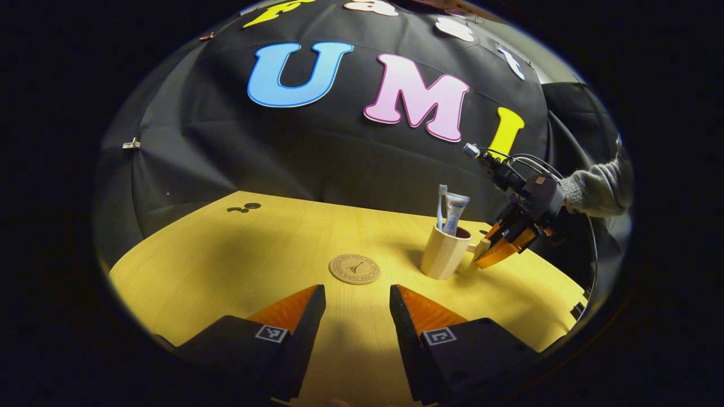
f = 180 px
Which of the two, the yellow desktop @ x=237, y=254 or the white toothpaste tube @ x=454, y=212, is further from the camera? white toothpaste tube
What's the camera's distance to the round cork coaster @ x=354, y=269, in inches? 11.9
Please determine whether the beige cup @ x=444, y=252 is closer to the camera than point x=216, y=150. yep
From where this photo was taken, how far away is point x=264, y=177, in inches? 22.0
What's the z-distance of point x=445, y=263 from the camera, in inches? 11.5
